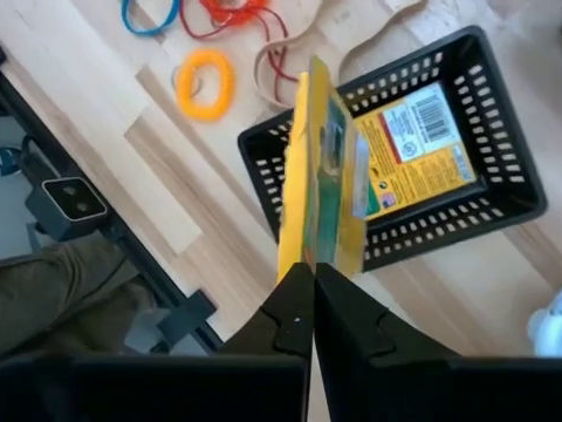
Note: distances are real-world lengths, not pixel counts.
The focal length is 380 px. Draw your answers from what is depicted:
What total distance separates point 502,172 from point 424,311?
0.115m

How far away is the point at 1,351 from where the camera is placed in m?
0.630

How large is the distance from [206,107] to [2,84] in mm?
210

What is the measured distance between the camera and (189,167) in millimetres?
317

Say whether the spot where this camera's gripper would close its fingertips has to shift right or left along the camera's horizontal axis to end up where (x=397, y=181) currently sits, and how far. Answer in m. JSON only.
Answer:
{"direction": "right", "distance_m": 0.072}

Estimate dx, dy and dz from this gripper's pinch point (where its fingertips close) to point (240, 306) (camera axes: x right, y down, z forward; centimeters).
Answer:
(-4.3, 6.2, 21.5)

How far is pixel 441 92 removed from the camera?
0.826 ft

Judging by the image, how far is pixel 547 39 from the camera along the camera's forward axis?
0.804 feet

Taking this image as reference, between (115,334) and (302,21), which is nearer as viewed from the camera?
(302,21)

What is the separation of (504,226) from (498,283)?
0.075 meters

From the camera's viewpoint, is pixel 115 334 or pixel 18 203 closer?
pixel 115 334

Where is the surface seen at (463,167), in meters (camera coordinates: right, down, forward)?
(0.122, -0.029, 0.256)

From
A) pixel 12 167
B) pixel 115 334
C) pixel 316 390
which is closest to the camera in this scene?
pixel 316 390

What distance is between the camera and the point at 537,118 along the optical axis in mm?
253

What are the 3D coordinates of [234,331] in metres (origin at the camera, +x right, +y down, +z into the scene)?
(-0.040, 0.104, 0.329)

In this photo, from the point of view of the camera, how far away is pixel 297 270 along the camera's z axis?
98 millimetres

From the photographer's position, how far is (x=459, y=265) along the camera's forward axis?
0.277 meters

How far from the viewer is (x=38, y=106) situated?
0.345 metres

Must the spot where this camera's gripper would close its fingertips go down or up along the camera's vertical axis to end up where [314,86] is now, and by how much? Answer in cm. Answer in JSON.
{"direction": "up", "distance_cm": 5.8}

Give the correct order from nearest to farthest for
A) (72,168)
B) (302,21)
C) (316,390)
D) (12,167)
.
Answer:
(302,21) < (316,390) < (72,168) < (12,167)

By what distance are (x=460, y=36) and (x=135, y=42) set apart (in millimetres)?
247

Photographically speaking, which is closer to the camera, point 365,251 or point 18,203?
point 365,251

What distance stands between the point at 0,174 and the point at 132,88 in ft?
4.420

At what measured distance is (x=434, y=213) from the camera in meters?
0.265

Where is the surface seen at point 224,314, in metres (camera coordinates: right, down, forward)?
(-0.049, 0.090, 0.329)

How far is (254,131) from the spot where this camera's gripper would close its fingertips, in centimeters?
15.6

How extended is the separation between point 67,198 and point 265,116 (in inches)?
6.80
